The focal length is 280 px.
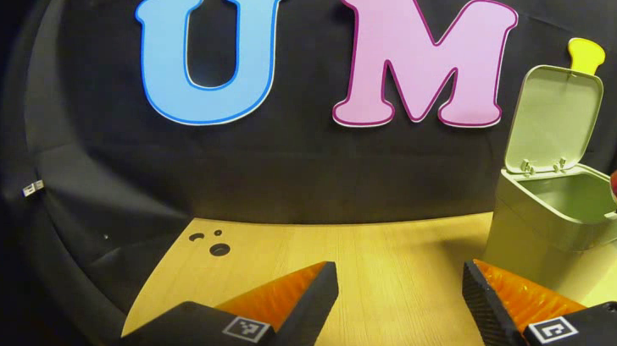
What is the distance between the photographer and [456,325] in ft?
1.145

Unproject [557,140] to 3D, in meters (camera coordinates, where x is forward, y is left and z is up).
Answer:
(0.298, -0.393, 0.052)

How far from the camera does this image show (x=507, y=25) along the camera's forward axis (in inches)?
13.80

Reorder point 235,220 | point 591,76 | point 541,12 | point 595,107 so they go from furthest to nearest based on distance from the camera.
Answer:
point 235,220 → point 541,12 → point 595,107 → point 591,76

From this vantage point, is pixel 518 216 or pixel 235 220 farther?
pixel 235 220

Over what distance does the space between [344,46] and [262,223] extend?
1.734 ft

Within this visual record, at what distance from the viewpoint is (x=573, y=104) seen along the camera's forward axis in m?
0.259

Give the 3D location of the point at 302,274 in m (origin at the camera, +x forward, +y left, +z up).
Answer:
(0.142, 0.007, -0.063)

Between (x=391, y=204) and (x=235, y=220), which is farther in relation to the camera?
(x=235, y=220)

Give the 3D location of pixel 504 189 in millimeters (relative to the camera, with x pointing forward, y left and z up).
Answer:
(325, -284, -35)

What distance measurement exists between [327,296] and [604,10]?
91.1 cm

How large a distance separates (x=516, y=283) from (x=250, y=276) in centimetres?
53.3

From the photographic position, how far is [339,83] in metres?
0.455

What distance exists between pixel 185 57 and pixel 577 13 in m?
0.884

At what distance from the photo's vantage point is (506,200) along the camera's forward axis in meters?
0.321

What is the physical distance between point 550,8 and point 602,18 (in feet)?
0.722

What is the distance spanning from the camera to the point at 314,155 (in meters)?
0.546

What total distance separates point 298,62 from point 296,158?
21.5 cm

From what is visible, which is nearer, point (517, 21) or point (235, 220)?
point (517, 21)

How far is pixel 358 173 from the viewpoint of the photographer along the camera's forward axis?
56.6cm

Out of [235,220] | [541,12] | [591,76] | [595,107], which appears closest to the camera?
[591,76]

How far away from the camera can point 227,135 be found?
21.04 inches

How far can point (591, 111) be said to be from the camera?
0.254m
